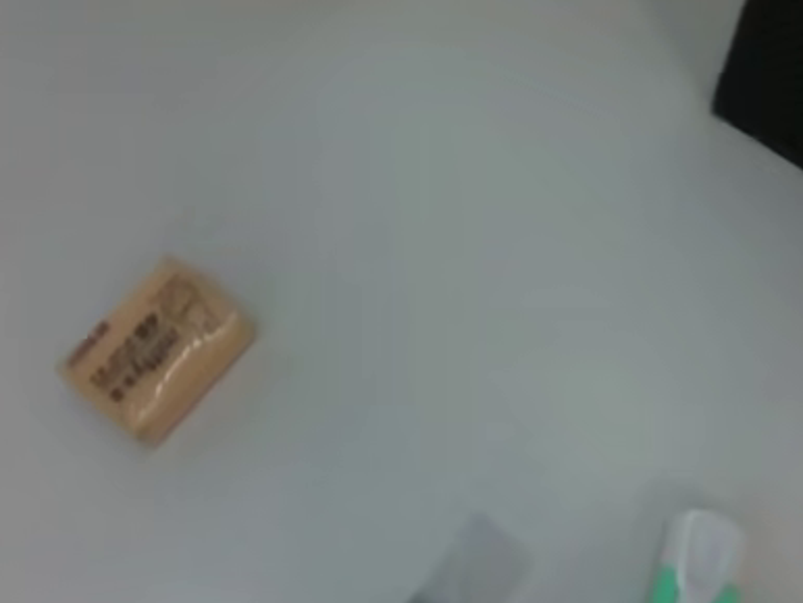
2 centimeters of clearance, enough for the tan eraser? Answer in JSON.
Answer:
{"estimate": false}
